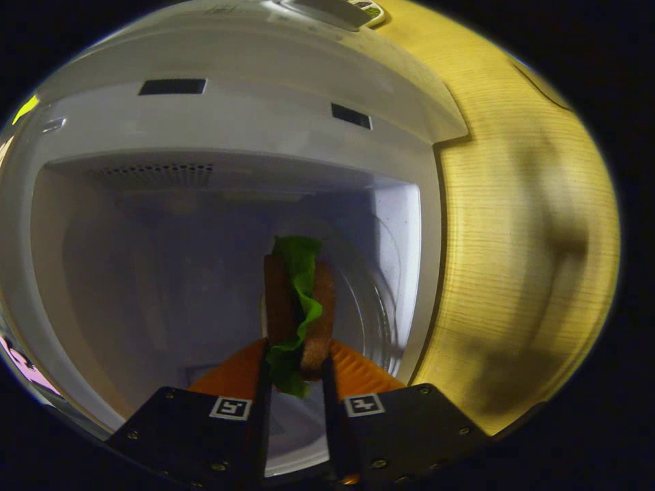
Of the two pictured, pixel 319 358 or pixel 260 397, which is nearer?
pixel 260 397

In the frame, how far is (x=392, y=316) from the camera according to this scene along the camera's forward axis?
0.476ft

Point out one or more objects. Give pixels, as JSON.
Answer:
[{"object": "glass turntable", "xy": [371, 300]}, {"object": "wooden table", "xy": [521, 259]}]

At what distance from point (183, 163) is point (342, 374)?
12.5 cm

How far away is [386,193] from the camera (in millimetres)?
135

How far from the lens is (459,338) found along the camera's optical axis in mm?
141

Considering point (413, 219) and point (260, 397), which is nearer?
point (260, 397)

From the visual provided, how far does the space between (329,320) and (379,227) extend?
2.95 inches

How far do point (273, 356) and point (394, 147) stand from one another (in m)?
0.14

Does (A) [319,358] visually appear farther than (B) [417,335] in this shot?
No

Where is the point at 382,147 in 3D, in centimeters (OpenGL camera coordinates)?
(2.8, 5.3, -9.4)

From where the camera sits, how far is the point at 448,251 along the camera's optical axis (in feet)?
0.50

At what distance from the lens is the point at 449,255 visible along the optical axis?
15.3cm

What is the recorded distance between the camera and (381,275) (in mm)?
149

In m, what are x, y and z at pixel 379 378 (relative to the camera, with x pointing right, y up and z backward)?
(0.027, -0.068, -0.082)

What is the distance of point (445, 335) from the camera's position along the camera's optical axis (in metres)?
0.15

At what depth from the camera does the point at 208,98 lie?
4.5 cm

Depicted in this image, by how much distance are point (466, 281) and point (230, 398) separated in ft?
0.55
